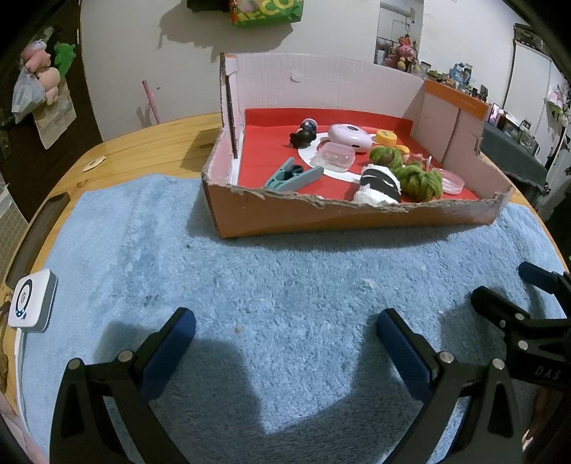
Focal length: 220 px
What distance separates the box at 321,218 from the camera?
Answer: Looks like 11.3 cm.
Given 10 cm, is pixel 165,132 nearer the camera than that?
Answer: no
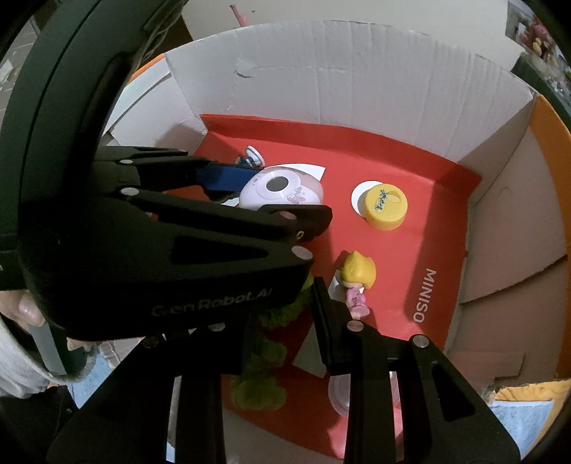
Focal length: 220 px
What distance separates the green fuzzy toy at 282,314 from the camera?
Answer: Looks like 11.1 cm.
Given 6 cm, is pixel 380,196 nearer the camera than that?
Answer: no
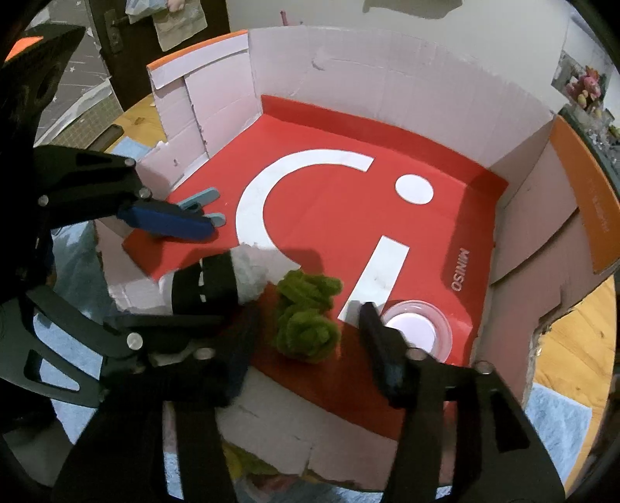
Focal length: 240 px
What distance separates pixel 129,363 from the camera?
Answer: Looks like 6.0 cm.
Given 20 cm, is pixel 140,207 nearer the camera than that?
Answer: yes
